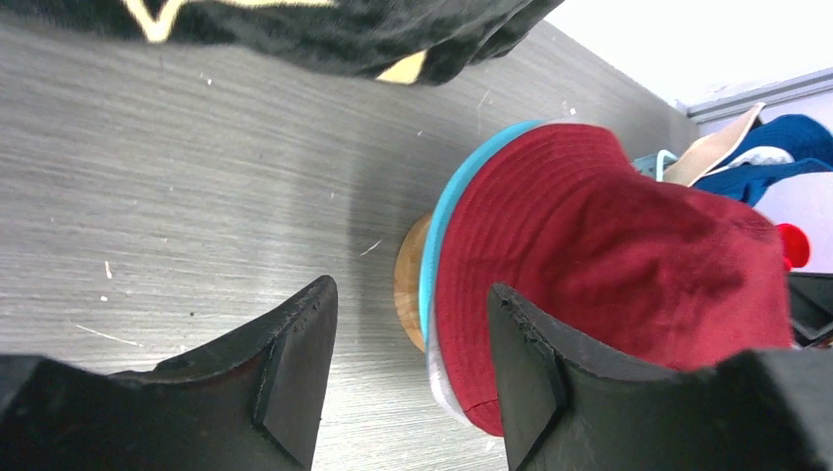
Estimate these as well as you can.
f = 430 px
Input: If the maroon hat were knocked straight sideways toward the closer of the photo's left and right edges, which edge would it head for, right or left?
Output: Right
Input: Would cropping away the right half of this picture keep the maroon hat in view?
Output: No
